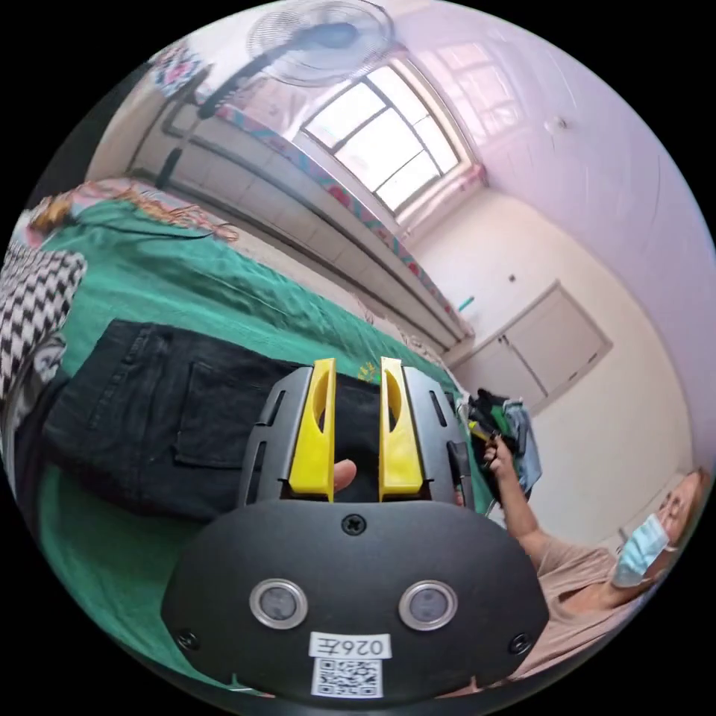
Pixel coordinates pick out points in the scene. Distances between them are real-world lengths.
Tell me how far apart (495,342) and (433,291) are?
1688 millimetres

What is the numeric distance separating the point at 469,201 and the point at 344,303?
530.1 cm

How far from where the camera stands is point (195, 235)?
17.12 inches

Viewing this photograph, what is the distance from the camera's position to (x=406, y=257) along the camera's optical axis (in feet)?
5.775

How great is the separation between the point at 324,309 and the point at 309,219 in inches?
39.67

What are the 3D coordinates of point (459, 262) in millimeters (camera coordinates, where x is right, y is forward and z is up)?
(2047, 3731, 2093)

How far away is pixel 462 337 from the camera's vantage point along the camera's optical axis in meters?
3.346

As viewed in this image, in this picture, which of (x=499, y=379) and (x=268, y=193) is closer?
(x=268, y=193)

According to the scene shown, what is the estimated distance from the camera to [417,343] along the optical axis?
153.1 cm

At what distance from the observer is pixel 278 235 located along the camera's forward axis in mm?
1277

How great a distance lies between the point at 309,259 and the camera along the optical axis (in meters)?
1.518

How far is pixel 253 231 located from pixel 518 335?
377.3cm

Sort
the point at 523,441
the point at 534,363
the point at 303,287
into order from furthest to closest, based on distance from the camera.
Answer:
the point at 534,363 > the point at 523,441 > the point at 303,287

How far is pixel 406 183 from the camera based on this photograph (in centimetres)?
324.7

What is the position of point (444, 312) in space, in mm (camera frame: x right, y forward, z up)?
(1125, 2628, 697)

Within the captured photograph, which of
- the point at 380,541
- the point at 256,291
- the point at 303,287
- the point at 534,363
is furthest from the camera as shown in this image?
the point at 534,363

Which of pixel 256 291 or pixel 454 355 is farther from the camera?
pixel 454 355

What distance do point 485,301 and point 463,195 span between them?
2.843m

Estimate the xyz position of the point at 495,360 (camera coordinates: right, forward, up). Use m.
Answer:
(2.198, 2.990, 0.059)

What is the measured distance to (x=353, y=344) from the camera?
74.5 cm

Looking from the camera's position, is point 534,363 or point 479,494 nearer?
point 479,494

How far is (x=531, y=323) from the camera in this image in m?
2.745

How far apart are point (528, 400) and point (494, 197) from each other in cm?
455.3
